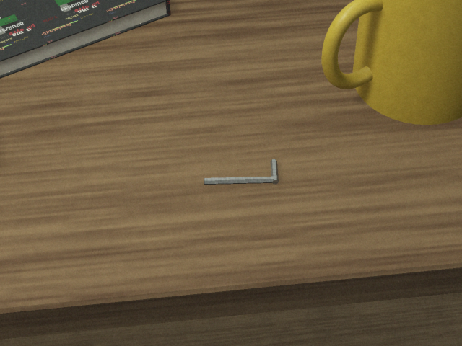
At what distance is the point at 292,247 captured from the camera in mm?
483

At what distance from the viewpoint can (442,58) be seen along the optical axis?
50.5 cm

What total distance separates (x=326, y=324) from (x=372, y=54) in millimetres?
807

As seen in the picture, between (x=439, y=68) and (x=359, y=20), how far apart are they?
6.3cm

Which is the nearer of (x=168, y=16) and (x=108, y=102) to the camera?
(x=108, y=102)

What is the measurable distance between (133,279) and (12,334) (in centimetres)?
7.6

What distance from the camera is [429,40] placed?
1.627 ft

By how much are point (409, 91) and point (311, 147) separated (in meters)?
0.07

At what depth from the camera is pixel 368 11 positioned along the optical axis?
496mm

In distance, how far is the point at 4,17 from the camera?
1.985 ft

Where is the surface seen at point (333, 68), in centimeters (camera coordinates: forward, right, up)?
(51.5, 6.2, 6.4)

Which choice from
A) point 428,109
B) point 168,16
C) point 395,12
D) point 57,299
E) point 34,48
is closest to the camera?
point 57,299

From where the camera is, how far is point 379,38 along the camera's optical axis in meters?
0.52

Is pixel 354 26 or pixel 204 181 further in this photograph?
pixel 354 26

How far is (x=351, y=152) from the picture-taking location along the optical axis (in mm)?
532

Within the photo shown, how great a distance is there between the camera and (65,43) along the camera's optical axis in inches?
23.46

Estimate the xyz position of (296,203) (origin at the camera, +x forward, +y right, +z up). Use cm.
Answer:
(50.5, 3.9, -1.8)
